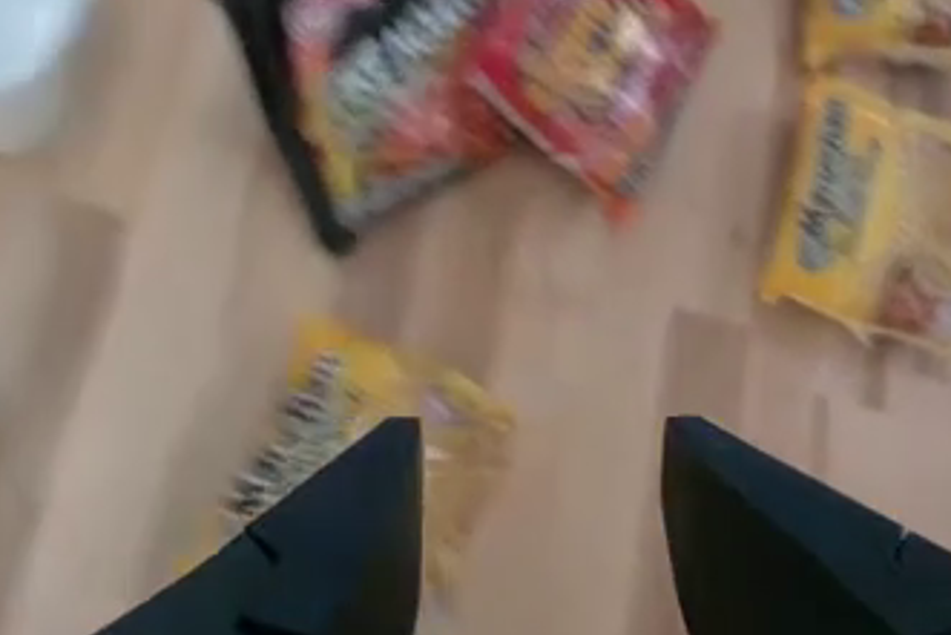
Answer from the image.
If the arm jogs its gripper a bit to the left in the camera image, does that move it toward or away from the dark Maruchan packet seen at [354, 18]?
toward
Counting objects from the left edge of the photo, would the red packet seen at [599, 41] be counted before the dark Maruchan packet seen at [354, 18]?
no
